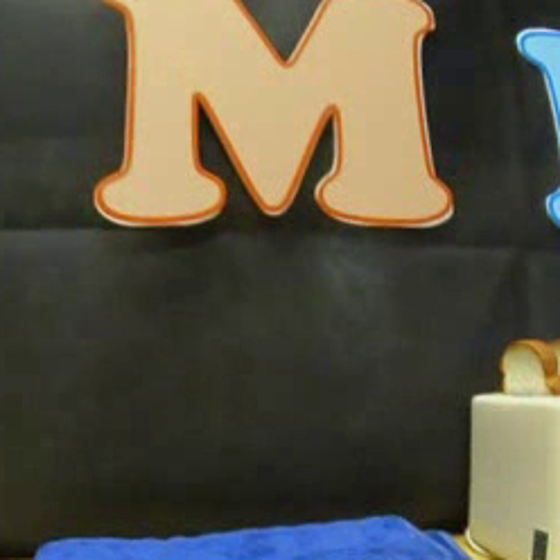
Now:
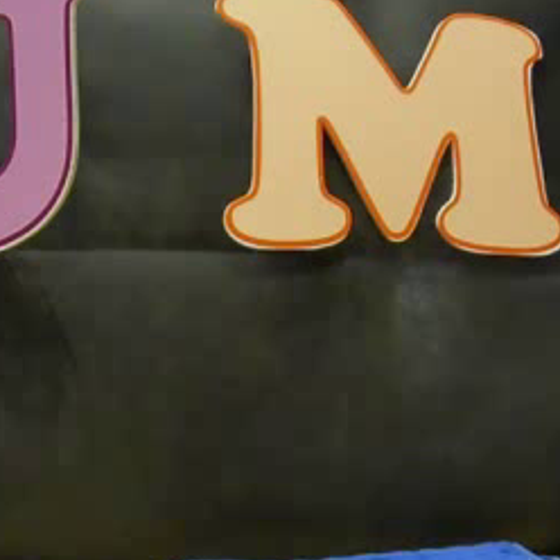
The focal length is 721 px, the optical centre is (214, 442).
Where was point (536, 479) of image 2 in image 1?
[429, 452]
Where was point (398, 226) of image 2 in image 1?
[275, 200]
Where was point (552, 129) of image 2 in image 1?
[441, 100]
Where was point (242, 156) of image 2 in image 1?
[116, 134]
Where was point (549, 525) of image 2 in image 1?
[441, 498]
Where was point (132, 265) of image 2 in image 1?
[8, 245]
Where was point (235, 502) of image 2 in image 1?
[115, 480]
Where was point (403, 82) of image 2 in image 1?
[284, 56]
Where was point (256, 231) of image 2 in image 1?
[127, 208]
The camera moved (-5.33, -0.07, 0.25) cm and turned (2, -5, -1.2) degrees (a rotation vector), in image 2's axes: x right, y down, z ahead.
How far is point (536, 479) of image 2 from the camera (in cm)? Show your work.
Same point in image 1: (429, 452)
Lens distortion: too large to triangulate
Depth ≈ 64.7 cm
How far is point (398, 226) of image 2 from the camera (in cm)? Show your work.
Same point in image 1: (275, 200)
Lens distortion: too large to triangulate
Depth ≈ 62.4 cm
